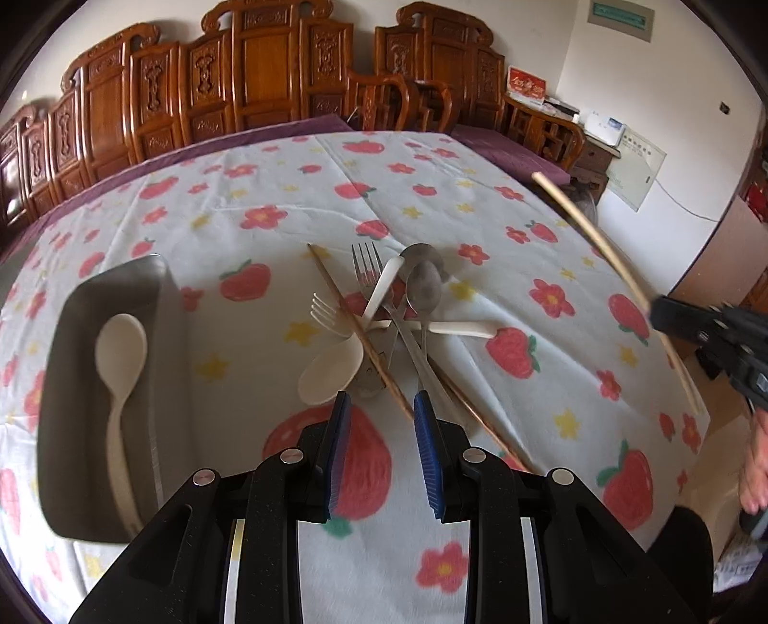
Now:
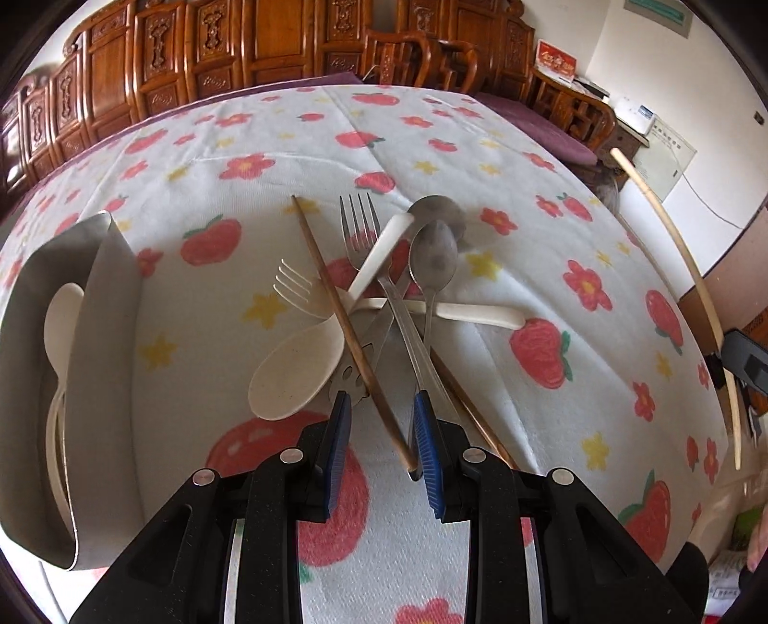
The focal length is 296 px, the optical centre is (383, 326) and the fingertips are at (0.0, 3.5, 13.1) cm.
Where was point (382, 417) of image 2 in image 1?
[398, 402]
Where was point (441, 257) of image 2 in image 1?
[430, 288]
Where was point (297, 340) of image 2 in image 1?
[329, 353]
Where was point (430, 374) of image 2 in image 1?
[429, 374]
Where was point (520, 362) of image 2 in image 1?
[495, 360]
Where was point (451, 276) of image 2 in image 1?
[438, 301]
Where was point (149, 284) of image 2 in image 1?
[195, 316]
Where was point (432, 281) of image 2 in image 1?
[424, 306]
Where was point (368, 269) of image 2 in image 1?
[375, 298]
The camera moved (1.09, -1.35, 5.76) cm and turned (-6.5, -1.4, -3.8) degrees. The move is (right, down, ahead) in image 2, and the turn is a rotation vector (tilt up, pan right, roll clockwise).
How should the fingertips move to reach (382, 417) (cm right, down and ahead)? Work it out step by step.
Match in image 1: (398, 402)
Lens distortion: small
Corrected for the turn = (398, 402) rotated by (6.5, 1.4, 3.8) degrees = (401, 368)
Disparity in y = 368 - 417 = -49 px
Pixels from centre = 368 - 326 = 42 px
Depth = (focal length × move down - pixels from centre × move ahead) / disparity = (296 × (-1.35) - 42 × 5.76) / (-49) = (-399.6 - 241.92) / (-49) = -641.52 / (-49) = 13.1 cm
Right of the camera ≈ 0.0 cm
Down from the camera ≈ 4.2 cm
Offset = (right, down, depth) - fingertips = (0.0, 4.2, 13.1) - (0.0, 3.5, 13.1) = (0.0, 0.7, 0.0) cm
Between the fingers? yes
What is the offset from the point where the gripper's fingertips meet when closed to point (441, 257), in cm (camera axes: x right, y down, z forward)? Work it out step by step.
Match in image 1: (430, 288)
Lens distortion: small
Corrected for the turn = (430, 288) rotated by (6.5, 1.4, 3.8) degrees = (442, 257)
Disparity in x = 442 - 441 = 1 px, too small to triangulate
Depth by eye ≈ 17.0 cm
Right of the camera ≈ 3.5 cm
Down from the camera ≈ -4.1 cm
Offset = (right, down, depth) - fingertips = (3.5, -4.1, 17.0) - (0.0, 3.5, 13.1) = (3.5, -7.6, 3.9) cm
Between the fingers? no
